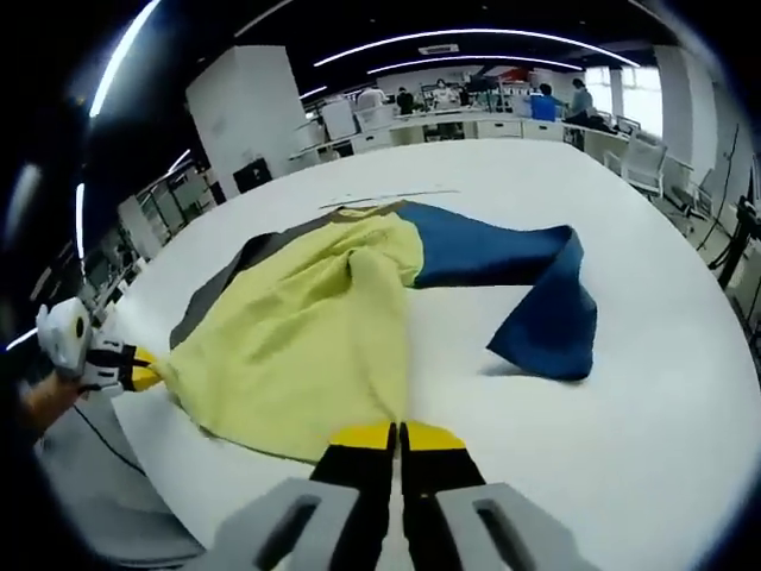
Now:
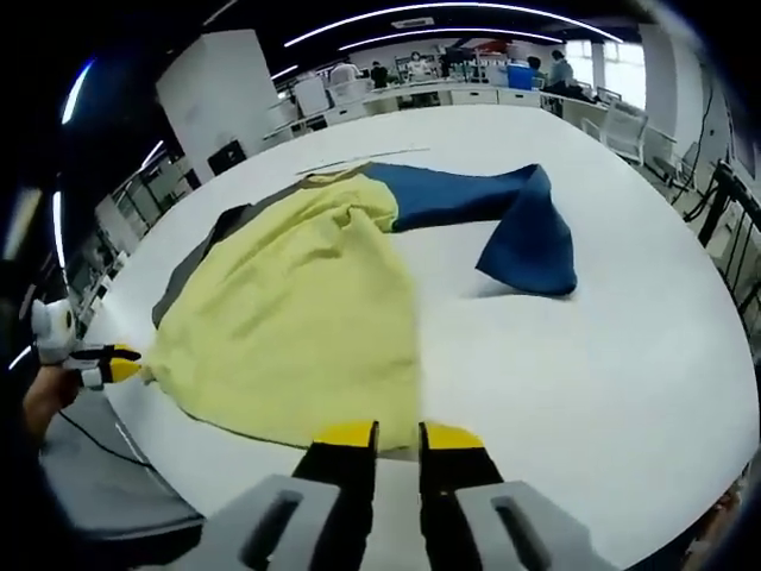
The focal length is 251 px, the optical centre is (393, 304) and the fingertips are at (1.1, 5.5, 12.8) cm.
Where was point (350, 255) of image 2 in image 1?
[368, 301]
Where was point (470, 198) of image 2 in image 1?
[498, 259]
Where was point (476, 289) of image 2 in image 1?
[487, 367]
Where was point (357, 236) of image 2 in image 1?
[377, 283]
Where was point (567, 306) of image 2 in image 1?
[579, 391]
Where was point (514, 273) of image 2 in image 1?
[528, 354]
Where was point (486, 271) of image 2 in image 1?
[499, 352]
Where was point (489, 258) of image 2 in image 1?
[503, 338]
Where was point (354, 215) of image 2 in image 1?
[379, 260]
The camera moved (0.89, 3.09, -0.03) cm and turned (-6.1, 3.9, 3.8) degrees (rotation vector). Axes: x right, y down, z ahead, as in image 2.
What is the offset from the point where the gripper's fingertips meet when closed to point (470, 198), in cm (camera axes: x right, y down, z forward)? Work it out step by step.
Match in image 1: (498, 259)
Lens distortion: too large to triangulate
Depth by eye ≈ 23.3 cm
Right of the camera ≈ 7.9 cm
Down from the camera ≈ -10.9 cm
Offset = (right, down, depth) - fingertips = (7.9, -10.9, 23.3) - (1.1, 5.5, 12.8) = (6.8, -16.4, 10.5) cm
Would the fingertips close on that exact spot? no
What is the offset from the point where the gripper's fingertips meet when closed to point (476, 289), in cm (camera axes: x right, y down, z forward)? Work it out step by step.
Match in image 1: (487, 367)
Lens distortion: too large to triangulate
Depth by eye ≈ 17.6 cm
Right of the camera ≈ 6.0 cm
Down from the camera ≈ -1.1 cm
Offset = (right, down, depth) - fingertips = (6.0, -1.1, 17.6) - (1.1, 5.5, 12.8) = (4.9, -6.6, 4.8) cm
Would the fingertips close on that exact spot? no
